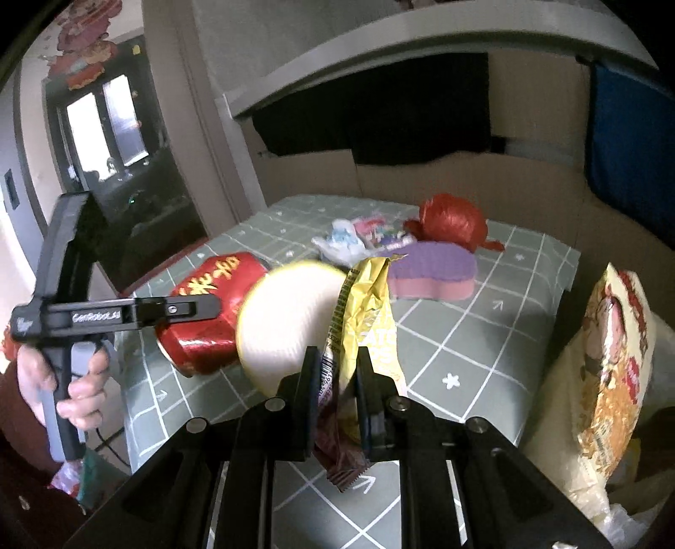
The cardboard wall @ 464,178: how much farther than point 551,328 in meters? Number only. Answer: 0.17
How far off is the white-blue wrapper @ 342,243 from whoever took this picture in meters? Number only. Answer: 0.29
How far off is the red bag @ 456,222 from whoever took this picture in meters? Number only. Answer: 0.25
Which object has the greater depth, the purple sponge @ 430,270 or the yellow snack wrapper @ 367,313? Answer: purple sponge
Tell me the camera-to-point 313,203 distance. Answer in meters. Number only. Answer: 0.56
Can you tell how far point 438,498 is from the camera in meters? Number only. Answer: 0.04
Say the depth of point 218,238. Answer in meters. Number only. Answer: 0.52
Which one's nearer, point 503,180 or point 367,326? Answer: point 367,326
